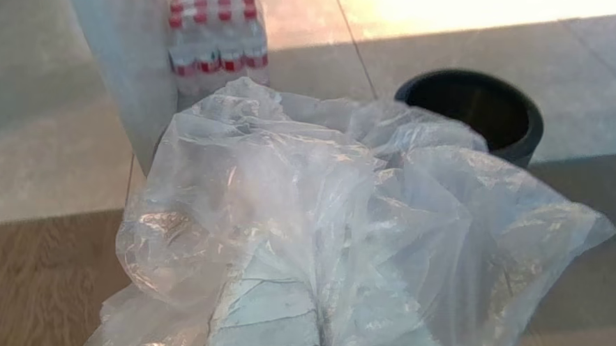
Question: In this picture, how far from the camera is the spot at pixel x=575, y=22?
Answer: 1.41 metres

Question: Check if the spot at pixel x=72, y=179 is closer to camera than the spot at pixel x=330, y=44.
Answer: yes

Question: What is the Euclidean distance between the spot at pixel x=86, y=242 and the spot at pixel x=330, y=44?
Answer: 0.86 metres

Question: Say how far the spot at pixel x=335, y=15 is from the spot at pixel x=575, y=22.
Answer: 0.70 metres

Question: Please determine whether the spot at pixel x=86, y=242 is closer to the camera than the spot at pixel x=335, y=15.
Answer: yes

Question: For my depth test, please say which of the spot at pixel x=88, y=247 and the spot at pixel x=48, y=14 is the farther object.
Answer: the spot at pixel x=48, y=14

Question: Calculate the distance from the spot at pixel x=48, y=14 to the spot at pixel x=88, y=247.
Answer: 1.06 metres

